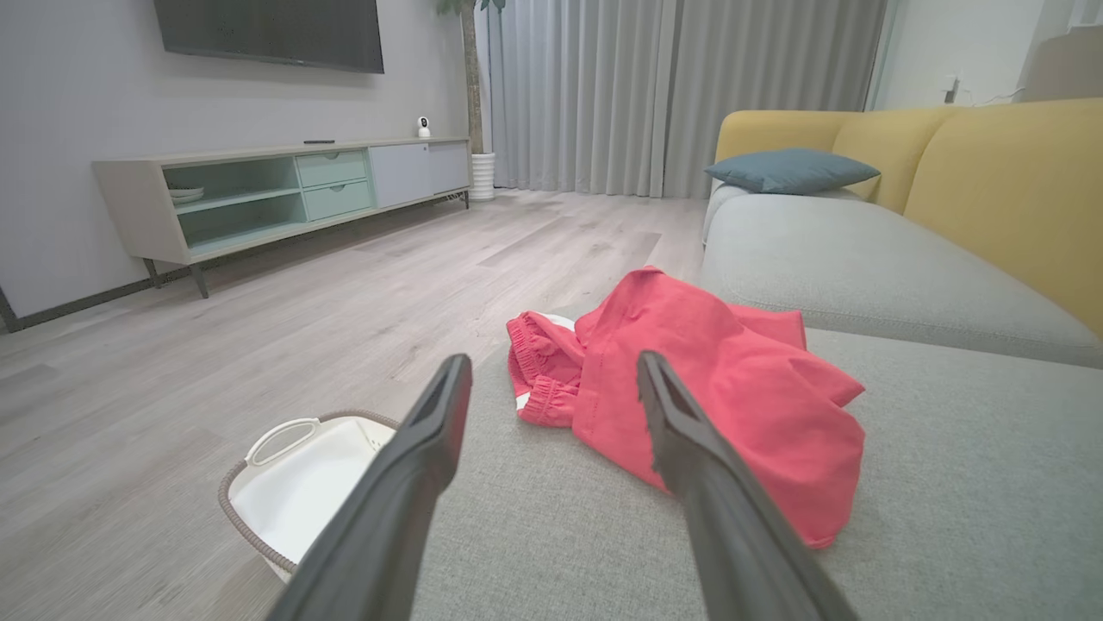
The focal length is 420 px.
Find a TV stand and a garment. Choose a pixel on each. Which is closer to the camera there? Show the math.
TV stand: at (283, 194), depth ~ 180.2 cm
Garment: at (733, 389), depth ~ 27.8 cm
Comparison: 27.8 < 180.2
Answer: garment
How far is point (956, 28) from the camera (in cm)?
174.1
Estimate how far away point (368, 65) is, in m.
2.41
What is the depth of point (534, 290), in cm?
162.7
